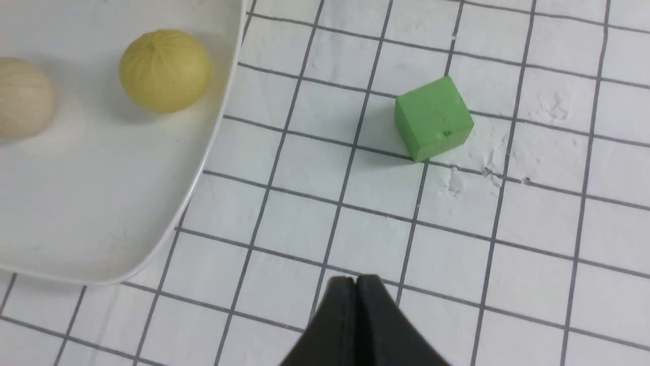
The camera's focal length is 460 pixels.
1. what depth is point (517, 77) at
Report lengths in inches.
It's roughly 12.1in from the lens.
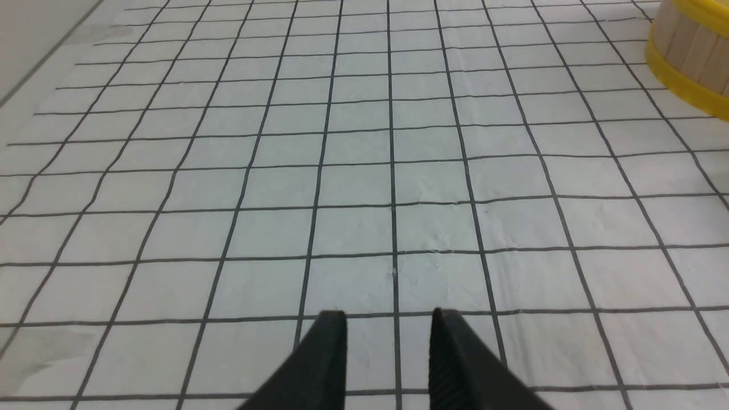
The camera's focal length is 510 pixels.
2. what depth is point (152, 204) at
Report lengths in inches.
It's roughly 12.8in from the lens.
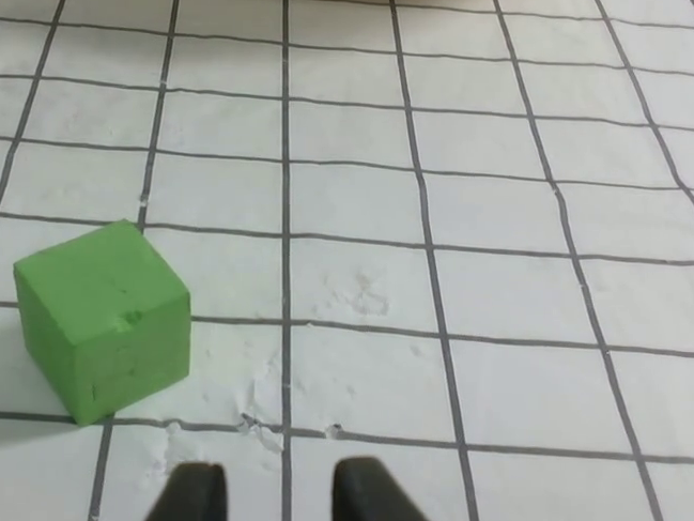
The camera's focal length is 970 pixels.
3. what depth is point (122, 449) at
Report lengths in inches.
It's roughly 9.8in from the lens.
